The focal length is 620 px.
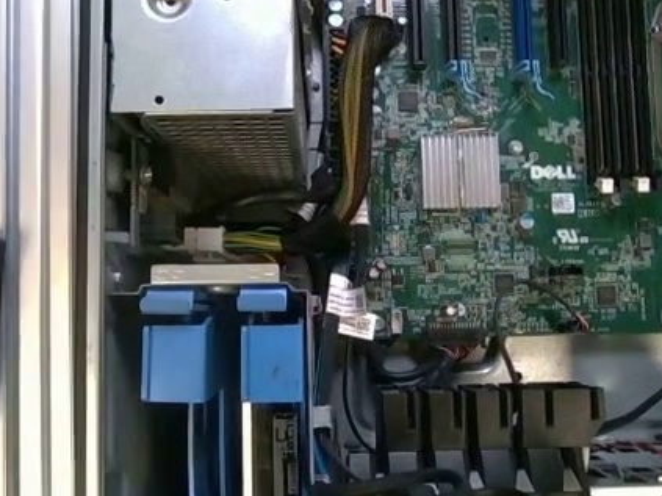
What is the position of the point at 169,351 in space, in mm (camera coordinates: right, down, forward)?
(-55, 35, 207)

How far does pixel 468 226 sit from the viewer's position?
1.143 ft

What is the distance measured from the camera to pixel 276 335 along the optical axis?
0.681 feet

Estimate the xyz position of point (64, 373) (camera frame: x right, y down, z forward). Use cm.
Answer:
(-15.8, 7.5, 36.1)

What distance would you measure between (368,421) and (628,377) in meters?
0.155

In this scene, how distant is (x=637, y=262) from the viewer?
0.348 metres

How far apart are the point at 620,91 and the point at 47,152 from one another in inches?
13.38

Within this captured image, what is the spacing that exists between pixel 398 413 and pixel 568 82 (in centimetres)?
21.9

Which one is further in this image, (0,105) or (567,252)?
(0,105)

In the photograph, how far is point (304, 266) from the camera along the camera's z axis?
11.54 inches

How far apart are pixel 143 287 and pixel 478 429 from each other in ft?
0.508

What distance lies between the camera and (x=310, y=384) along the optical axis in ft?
0.696

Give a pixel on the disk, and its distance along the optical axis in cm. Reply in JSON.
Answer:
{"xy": [282, 471], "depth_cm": 21.0}

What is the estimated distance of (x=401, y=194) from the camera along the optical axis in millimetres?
350

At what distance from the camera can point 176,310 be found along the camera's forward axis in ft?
0.672

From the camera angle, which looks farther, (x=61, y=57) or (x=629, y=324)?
(x=61, y=57)

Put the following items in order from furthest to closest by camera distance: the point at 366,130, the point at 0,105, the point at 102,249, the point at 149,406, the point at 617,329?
the point at 0,105
the point at 617,329
the point at 366,130
the point at 149,406
the point at 102,249

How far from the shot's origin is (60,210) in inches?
14.61
